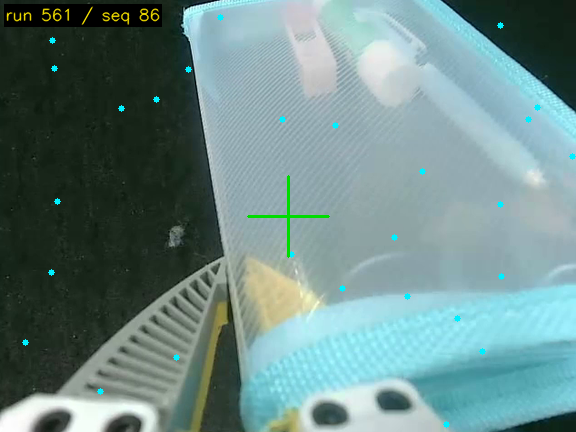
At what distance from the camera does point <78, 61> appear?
around 0.276 m
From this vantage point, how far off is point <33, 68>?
around 0.276 m
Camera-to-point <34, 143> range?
around 0.270 m
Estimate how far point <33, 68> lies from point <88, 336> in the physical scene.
around 0.183 m
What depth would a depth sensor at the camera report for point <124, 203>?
around 0.264 m
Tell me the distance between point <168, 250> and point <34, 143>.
around 0.116 m
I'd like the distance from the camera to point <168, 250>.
around 0.261 m
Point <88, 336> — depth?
around 0.255 m
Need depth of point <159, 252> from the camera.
around 0.261 m
